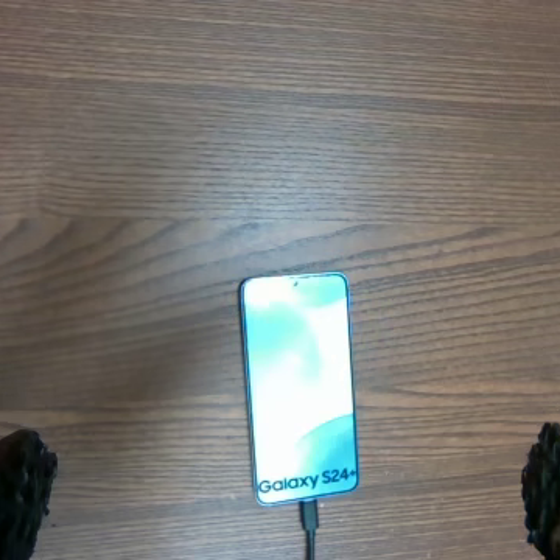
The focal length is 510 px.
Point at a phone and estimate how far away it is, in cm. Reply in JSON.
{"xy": [296, 305], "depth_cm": 34.7}
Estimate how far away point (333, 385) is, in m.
0.356
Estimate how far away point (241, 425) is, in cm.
35.1
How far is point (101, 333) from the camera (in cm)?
32.9
